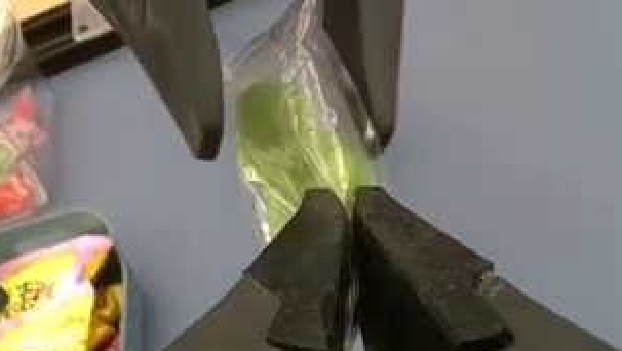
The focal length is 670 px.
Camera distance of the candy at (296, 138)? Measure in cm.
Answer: 12.4 centimetres
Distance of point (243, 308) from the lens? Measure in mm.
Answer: 68 millimetres
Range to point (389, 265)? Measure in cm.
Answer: 8.3 centimetres
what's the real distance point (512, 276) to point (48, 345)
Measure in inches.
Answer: 9.0 inches
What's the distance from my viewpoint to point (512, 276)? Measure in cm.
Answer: 33.8 centimetres
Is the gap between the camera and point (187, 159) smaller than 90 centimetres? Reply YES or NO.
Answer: YES
